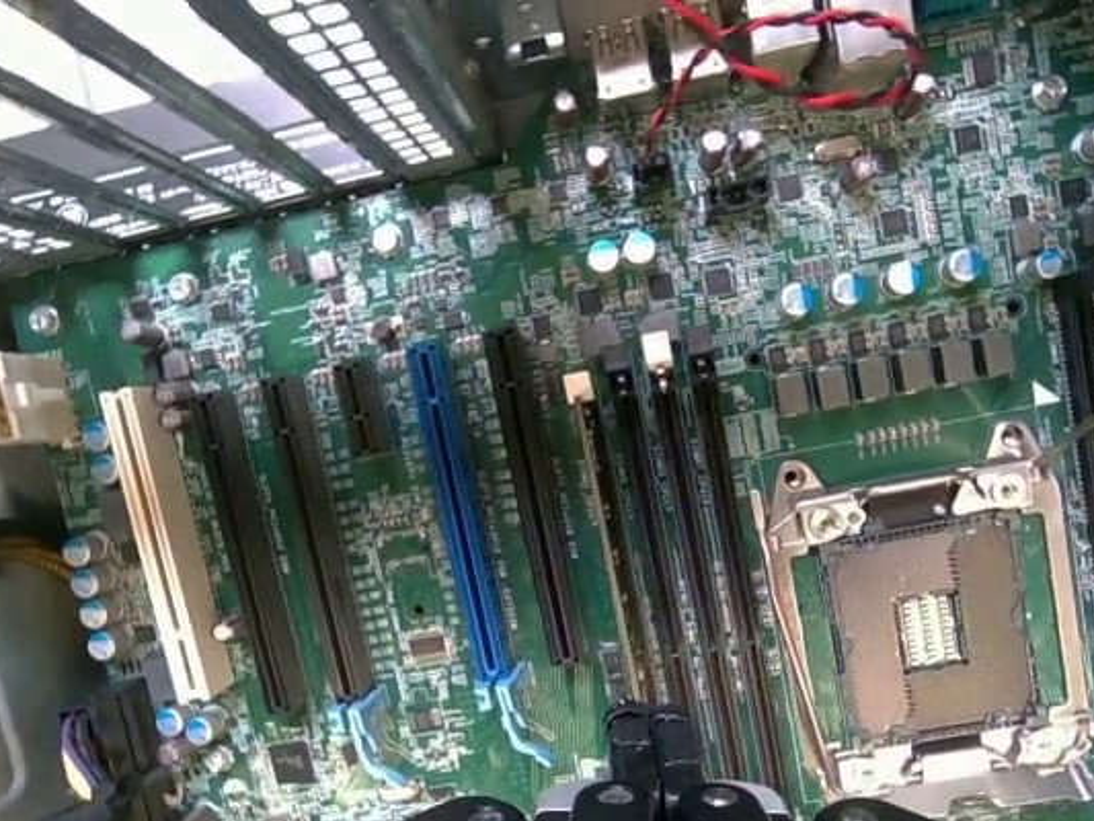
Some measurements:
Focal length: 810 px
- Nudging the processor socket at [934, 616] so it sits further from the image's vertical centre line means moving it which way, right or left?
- Right.
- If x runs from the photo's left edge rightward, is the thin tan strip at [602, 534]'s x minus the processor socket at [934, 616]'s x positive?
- No.
